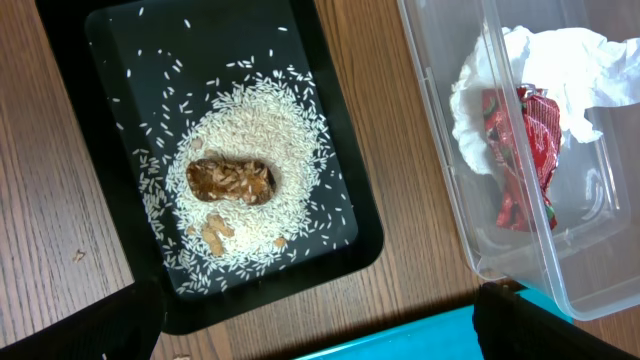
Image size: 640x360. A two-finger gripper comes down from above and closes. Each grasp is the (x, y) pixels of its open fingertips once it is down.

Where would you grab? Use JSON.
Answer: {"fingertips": [[230, 213], [234, 148]]}

